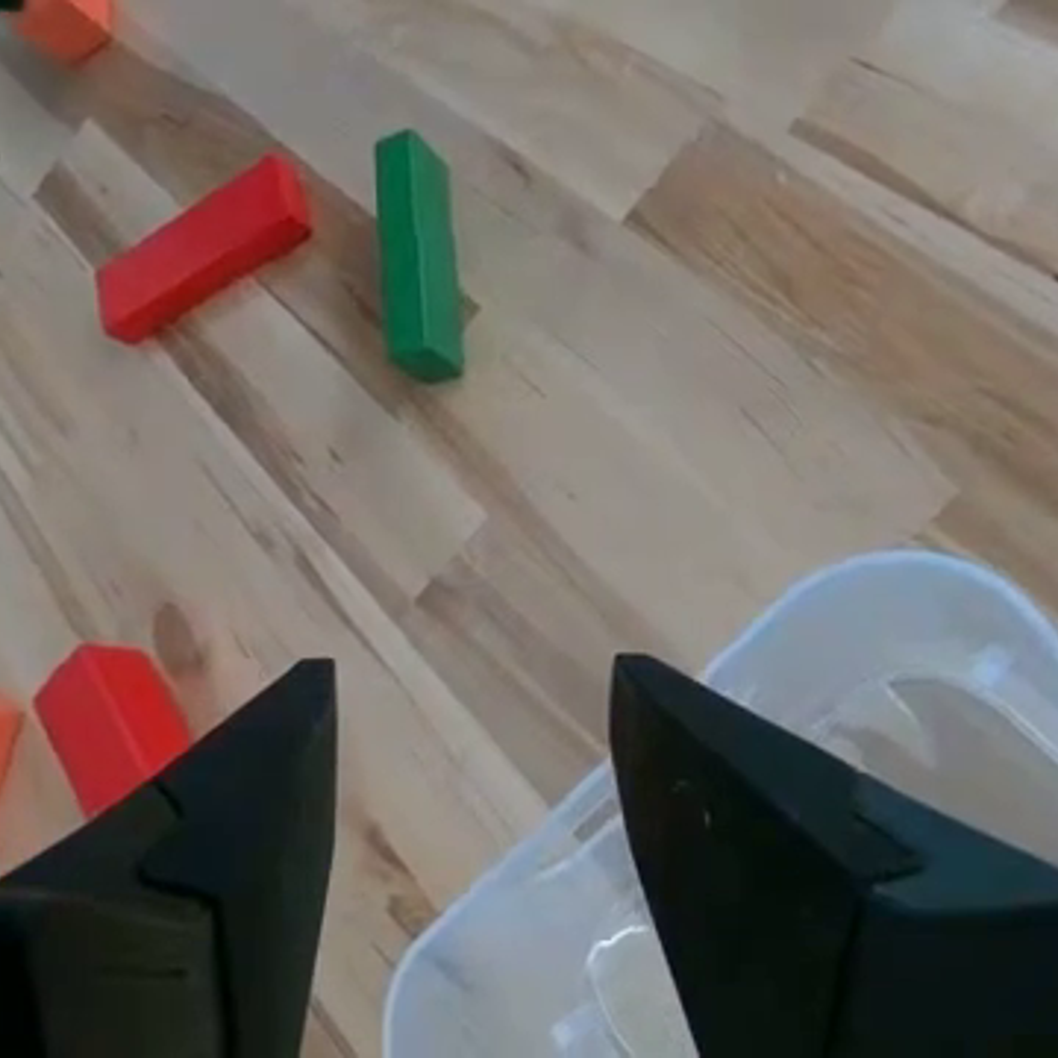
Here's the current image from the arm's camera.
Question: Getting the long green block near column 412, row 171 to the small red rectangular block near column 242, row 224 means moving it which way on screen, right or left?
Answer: left

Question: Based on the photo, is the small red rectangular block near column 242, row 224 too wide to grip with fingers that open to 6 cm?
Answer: no

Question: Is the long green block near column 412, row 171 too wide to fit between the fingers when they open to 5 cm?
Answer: no

